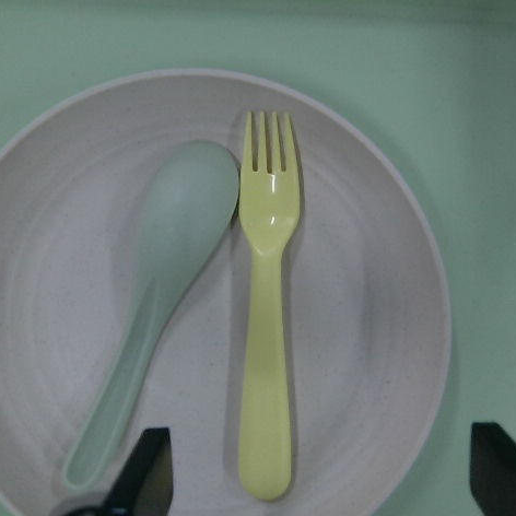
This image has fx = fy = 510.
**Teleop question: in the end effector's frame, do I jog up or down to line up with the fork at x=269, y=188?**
up

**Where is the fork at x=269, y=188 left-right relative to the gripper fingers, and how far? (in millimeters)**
left by 17 millimeters

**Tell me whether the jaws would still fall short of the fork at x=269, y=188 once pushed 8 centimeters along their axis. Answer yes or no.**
no

